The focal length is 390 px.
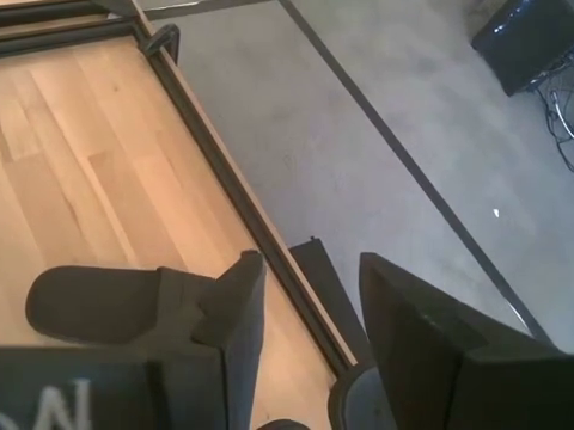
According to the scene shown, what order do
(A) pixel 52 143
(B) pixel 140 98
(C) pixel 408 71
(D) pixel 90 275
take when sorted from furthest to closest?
1. (C) pixel 408 71
2. (B) pixel 140 98
3. (A) pixel 52 143
4. (D) pixel 90 275

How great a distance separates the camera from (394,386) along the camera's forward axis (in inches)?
3.28

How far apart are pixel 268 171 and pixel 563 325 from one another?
1513 mm

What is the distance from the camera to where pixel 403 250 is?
1.681 m

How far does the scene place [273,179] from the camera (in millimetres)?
1609

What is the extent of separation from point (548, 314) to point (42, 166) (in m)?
2.063

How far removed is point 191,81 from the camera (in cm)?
168.0

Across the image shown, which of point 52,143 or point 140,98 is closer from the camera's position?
point 52,143

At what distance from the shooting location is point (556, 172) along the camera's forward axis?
7.464 ft

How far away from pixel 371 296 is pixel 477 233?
1984 millimetres

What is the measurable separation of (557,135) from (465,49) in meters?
0.774

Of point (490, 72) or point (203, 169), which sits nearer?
point (203, 169)

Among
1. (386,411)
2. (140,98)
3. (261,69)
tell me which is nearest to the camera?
(386,411)

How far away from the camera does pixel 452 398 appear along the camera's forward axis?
6.1 centimetres

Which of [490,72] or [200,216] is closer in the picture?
[200,216]

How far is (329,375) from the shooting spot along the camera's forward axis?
494mm

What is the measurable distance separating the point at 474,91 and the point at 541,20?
49.1cm

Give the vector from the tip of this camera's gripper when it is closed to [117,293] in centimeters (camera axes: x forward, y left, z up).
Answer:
(31.9, 19.7, -7.0)

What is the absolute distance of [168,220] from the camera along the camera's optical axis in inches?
19.99

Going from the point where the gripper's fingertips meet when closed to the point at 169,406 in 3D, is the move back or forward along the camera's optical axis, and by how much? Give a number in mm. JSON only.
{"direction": "back", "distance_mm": 65}

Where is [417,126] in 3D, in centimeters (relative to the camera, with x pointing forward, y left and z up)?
(205.0, -68.1, 46.6)

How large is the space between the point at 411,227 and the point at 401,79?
912mm

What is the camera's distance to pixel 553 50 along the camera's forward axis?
7.248 ft

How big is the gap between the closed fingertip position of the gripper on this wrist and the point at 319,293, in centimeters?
83.5

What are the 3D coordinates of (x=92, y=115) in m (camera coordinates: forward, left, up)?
(0.532, 0.275, 0.141)

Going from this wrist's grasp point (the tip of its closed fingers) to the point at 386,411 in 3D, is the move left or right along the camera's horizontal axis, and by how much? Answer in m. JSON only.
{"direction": "right", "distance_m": 0.075}

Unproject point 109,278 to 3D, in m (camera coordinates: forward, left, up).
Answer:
(0.431, 0.202, -0.073)
